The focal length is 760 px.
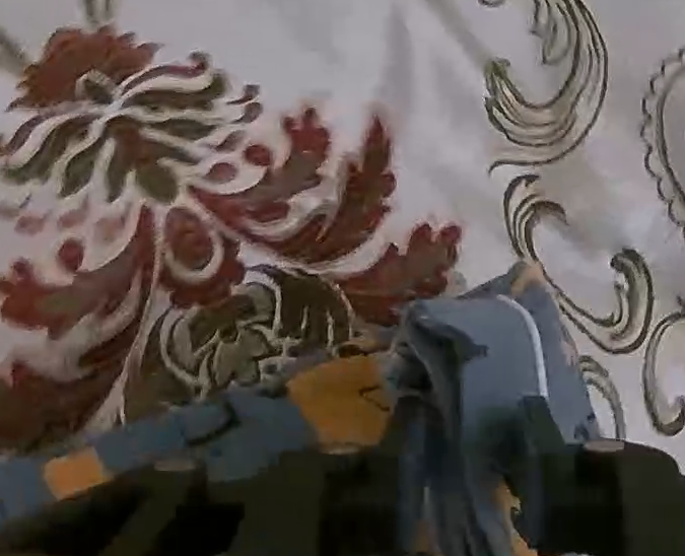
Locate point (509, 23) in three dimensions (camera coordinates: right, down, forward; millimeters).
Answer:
(60, -93, 259)

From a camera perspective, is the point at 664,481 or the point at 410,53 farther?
the point at 410,53

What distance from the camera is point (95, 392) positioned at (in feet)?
0.621

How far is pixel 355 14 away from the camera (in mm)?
222

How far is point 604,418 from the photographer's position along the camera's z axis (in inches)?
9.57

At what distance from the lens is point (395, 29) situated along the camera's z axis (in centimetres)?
22.8

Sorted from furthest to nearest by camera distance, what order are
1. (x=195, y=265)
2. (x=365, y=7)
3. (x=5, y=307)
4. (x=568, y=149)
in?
1. (x=568, y=149)
2. (x=365, y=7)
3. (x=195, y=265)
4. (x=5, y=307)

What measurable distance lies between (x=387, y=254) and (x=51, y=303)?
10.4 centimetres

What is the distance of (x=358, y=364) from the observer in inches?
8.38

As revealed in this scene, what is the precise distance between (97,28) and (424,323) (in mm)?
141

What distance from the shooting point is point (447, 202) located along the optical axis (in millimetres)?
243

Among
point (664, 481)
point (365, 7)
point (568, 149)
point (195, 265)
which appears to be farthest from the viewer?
point (568, 149)

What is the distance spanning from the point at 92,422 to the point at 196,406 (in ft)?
0.094

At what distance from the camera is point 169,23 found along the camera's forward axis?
0.702 ft

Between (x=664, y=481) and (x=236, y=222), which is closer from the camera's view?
(x=664, y=481)

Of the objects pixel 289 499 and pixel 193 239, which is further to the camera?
pixel 193 239

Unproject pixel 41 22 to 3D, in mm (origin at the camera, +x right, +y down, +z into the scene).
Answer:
(-93, -74, 204)

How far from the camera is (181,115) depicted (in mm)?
204

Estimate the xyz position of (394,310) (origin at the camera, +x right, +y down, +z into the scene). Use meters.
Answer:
(0.016, 0.010, 0.231)

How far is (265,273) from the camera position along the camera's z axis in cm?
20.8

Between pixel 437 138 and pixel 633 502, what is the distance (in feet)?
0.589

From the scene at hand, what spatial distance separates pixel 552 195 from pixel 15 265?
17.5cm

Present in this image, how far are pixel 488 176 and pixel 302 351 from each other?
8.8 centimetres
